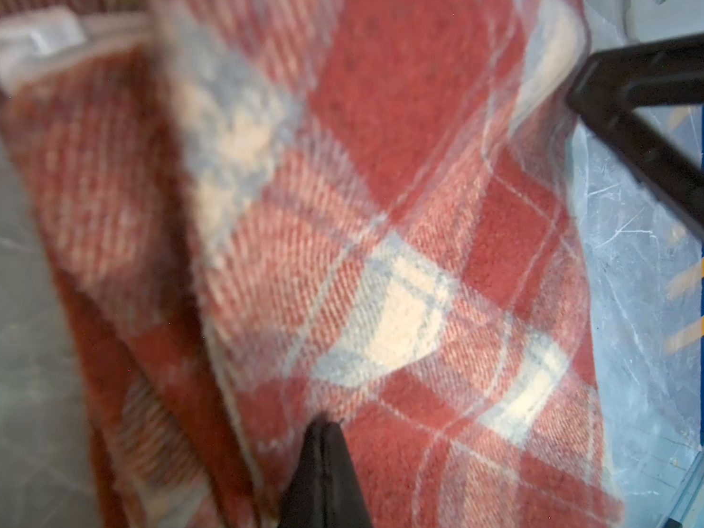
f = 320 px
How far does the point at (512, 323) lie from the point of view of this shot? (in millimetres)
About 129 mm.
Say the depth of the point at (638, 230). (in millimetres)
About 321 mm.
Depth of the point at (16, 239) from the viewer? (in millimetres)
About 66 mm.
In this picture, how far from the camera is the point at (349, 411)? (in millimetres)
About 96 mm.
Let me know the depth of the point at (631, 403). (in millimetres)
About 319 mm.
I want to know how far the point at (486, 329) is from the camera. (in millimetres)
About 121 mm.
